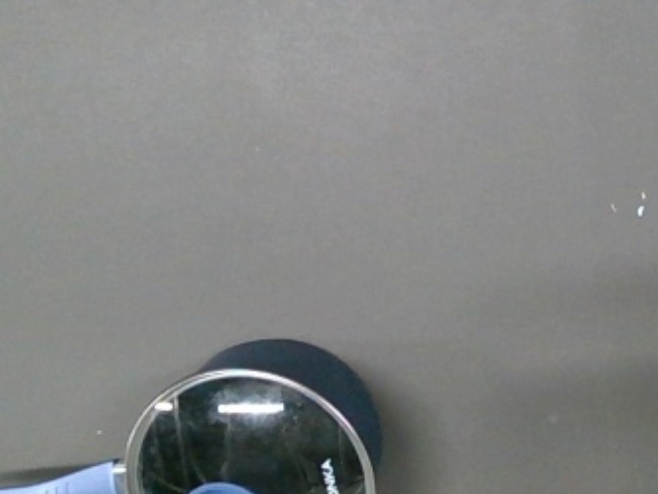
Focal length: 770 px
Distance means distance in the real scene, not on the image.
> Based on this photo, what's the distance between pixel (x=329, y=223) and pixel (x=331, y=342)? A rough figure will do.
Straight line: 9 cm.
> Work out how far pixel (x=367, y=393) is from pixel (x=163, y=399). A rough figure will do.
They're about 14 cm apart.
> Let me know the depth of pixel (x=367, y=393). A rough figure will do.
About 57 cm from the camera.
> the depth at pixel (x=435, y=80)? A rough figure will do.
The depth is 52 cm.
> I want to know how far pixel (x=219, y=64) is from the camera. A rough figure will do.
It's about 55 cm away.
> Checking: how far is pixel (x=401, y=449) from my camera right now? A rough figure will do.
Around 58 cm.
> Length of the straight line joining pixel (x=401, y=449) and pixel (x=219, y=64)? A rough figure will do.
Looks like 31 cm.
> how far away is pixel (x=163, y=399) from the camera in this shot
A rough figure will do.
About 54 cm from the camera.
